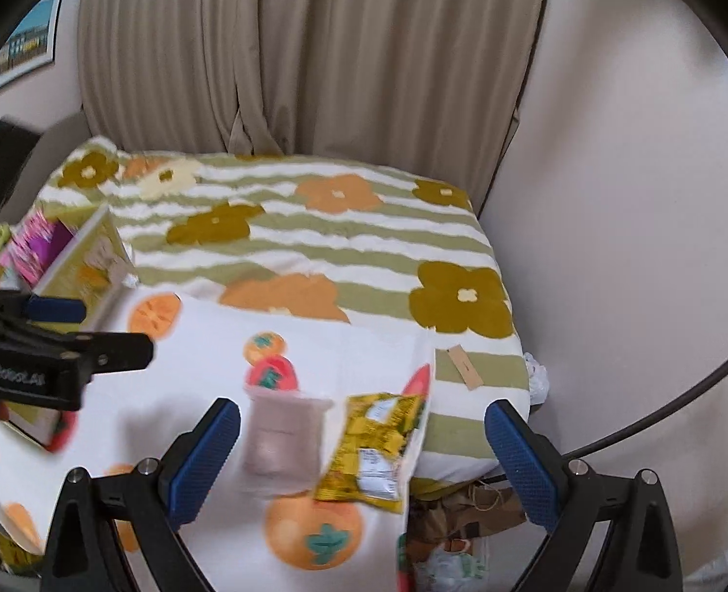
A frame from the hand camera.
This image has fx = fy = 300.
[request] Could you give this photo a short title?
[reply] Robot gripper by a bed
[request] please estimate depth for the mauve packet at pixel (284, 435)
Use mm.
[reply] The distance between the lens and the mauve packet at pixel (284, 435) is 231 mm.
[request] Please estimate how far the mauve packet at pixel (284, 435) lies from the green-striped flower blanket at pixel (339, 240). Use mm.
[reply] The mauve packet at pixel (284, 435) and the green-striped flower blanket at pixel (339, 240) sit about 631 mm from each other.
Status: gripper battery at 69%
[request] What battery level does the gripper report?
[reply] The gripper reports a battery level of 69%.
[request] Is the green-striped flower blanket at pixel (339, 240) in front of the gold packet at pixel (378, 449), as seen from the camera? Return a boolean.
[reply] False
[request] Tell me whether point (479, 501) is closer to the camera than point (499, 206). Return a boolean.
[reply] True
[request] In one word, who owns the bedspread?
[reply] Unknown
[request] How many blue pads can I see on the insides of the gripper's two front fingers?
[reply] There are two blue pads, one on each finger.
